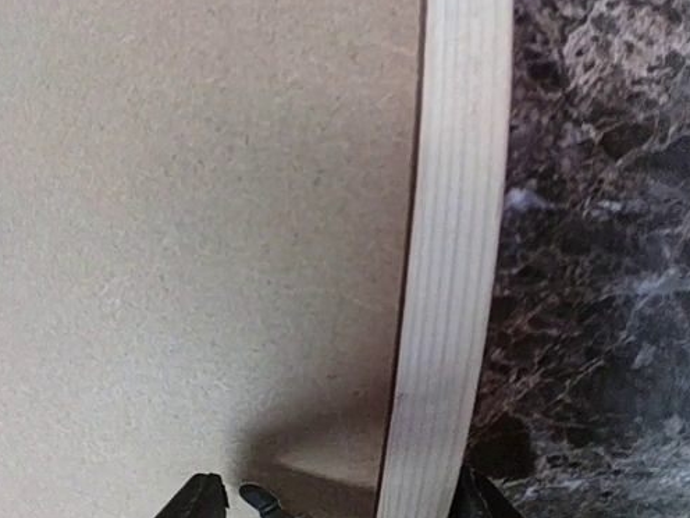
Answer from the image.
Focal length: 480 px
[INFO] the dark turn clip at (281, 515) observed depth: 109mm
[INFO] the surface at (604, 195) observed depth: 84mm
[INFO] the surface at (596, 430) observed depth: 92mm
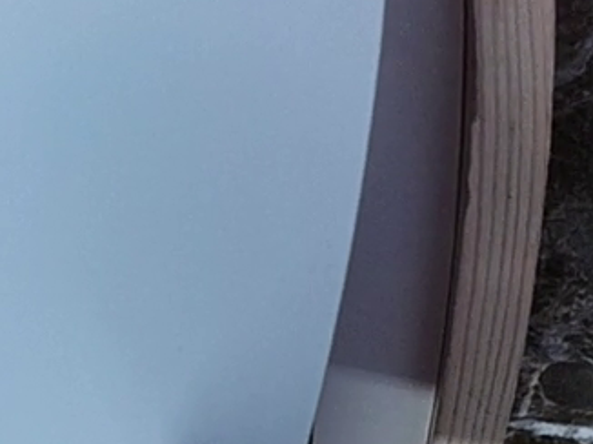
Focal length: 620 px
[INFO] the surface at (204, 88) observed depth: 120mm
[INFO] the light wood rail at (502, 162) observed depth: 102mm
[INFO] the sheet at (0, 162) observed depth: 133mm
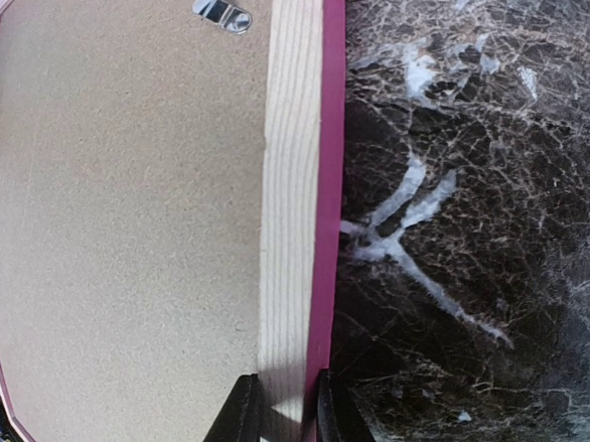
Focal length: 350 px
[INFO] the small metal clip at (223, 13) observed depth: 107mm
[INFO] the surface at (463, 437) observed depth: 83mm
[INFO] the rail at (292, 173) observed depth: 82mm
